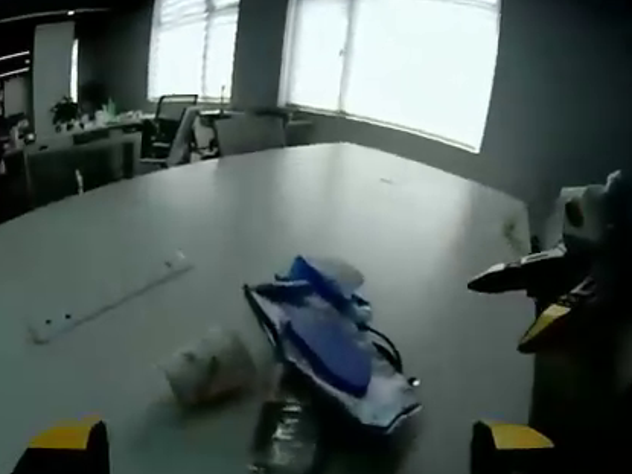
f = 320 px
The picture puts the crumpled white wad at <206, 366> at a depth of 288 mm.
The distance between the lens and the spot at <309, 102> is 2593 mm.
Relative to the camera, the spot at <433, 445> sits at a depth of 274 mm.
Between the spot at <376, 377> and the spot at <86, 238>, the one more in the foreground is the spot at <376, 377>.
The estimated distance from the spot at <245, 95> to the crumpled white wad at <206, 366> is 2971 mm.
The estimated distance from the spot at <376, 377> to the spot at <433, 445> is 105 mm.
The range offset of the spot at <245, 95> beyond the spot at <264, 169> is 1783 mm.
